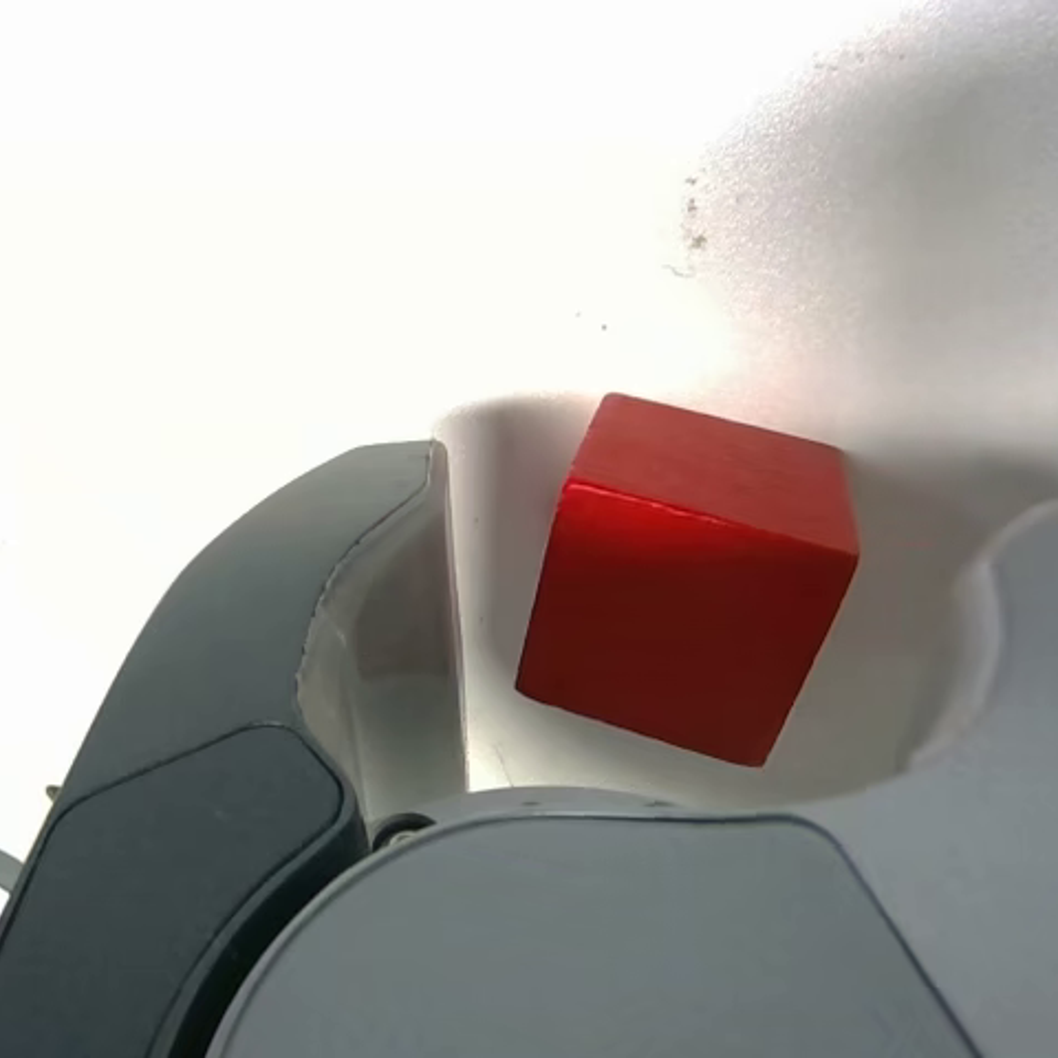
Prompt: Tell me if the red cube is wider than 2.8in.
A) No
B) Yes
Response: A

